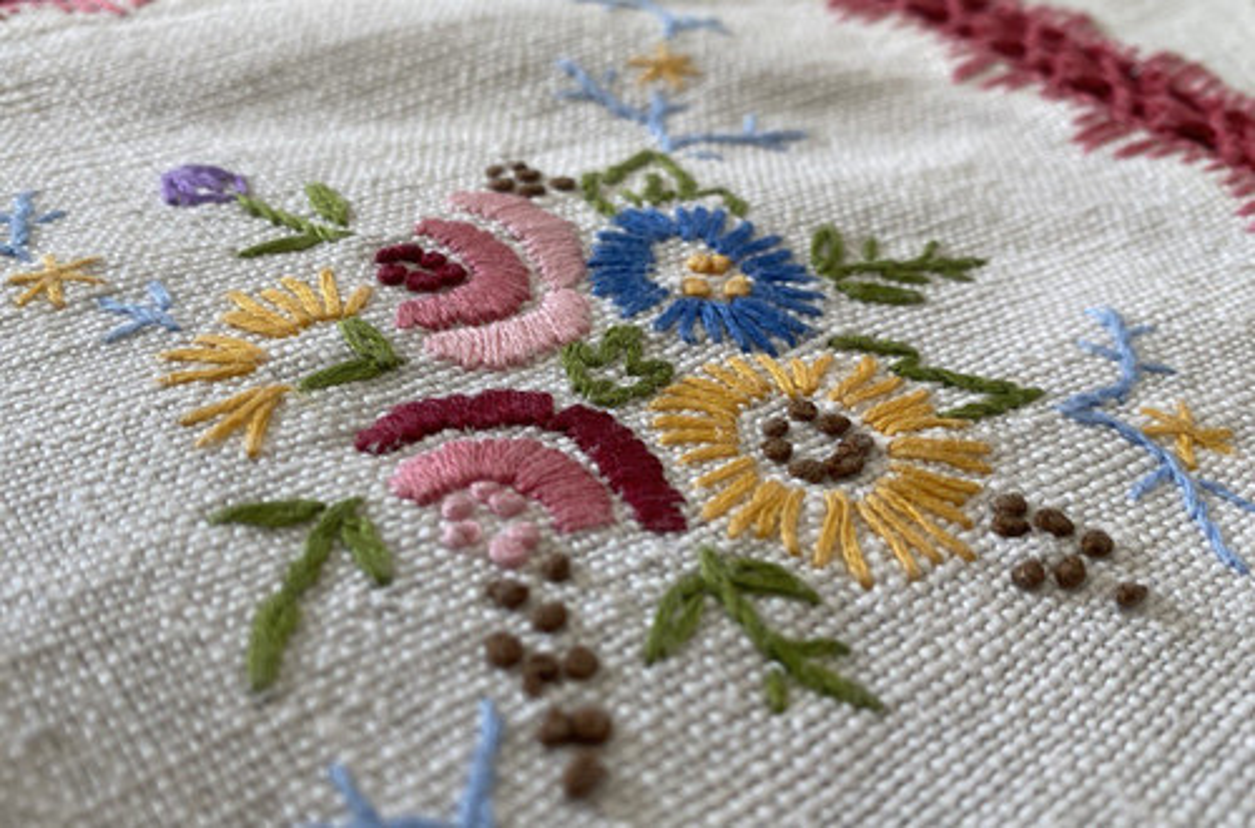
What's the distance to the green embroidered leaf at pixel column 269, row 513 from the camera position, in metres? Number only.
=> 0.128
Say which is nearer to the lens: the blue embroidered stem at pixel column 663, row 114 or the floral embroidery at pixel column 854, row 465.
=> floral embroidery
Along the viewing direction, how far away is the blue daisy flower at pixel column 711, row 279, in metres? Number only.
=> 0.157
